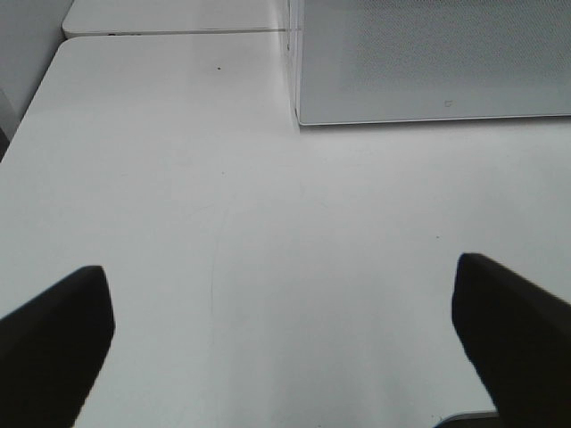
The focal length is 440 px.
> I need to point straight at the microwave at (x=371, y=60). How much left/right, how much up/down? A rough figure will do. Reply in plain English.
4 in to the right and 2 in up, roughly.
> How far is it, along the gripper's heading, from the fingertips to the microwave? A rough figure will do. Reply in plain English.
Looks like 15 in.
